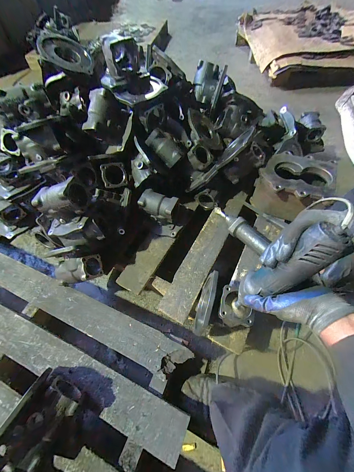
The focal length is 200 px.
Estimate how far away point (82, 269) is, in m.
0.589
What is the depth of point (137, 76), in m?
0.596
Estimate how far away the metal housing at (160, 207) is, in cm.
70.4
